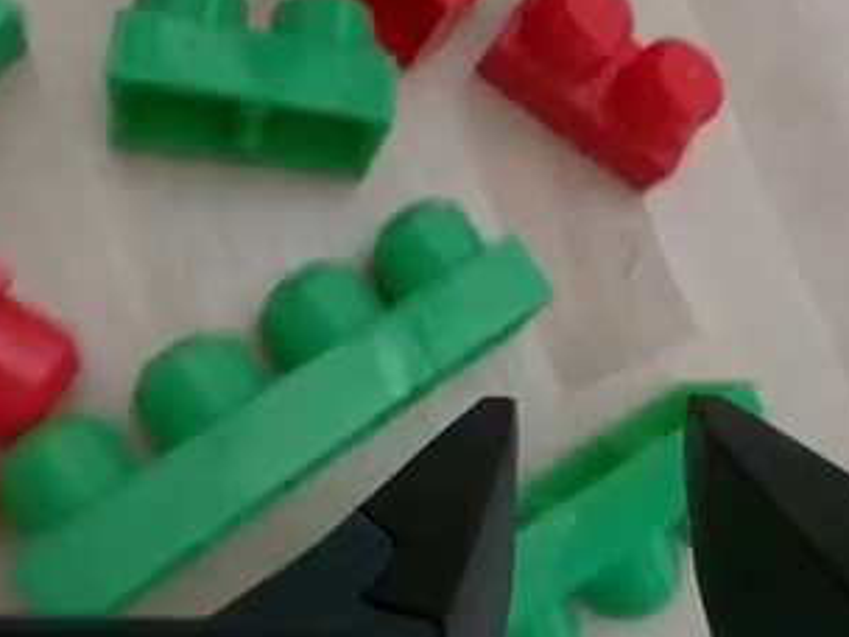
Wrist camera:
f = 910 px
the long green bar at (289, 423) aperture needed (cm) = 2
the long green bar at (289, 423) len (cm) = 13
the small green block at (593, 521) depth (from camera) (cm) = 21
